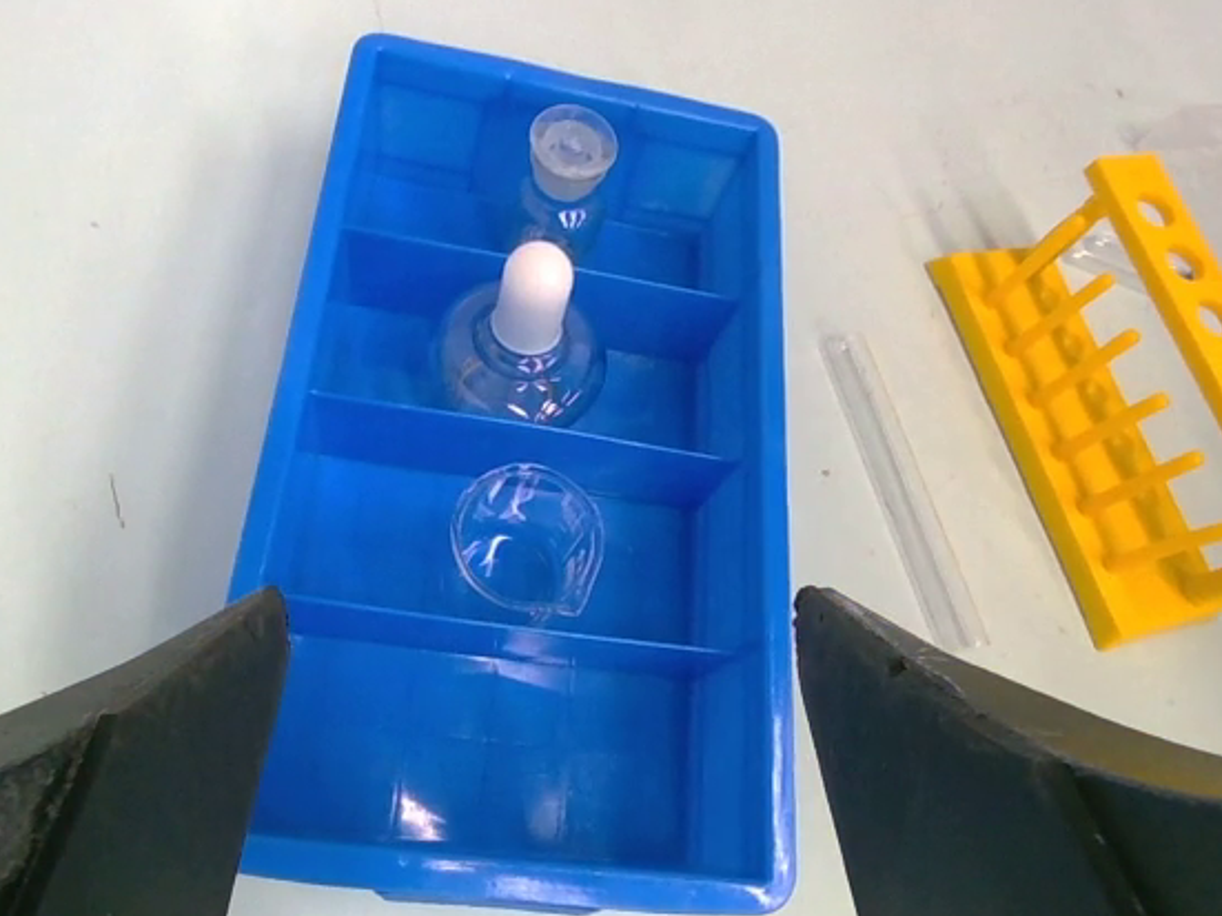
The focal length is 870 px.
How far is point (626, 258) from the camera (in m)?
0.465
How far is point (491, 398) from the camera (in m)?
0.361
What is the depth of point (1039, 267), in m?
0.464
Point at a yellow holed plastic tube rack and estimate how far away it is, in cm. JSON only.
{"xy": [1143, 577], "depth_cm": 44.6}
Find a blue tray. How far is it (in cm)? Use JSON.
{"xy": [595, 761], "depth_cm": 36.8}
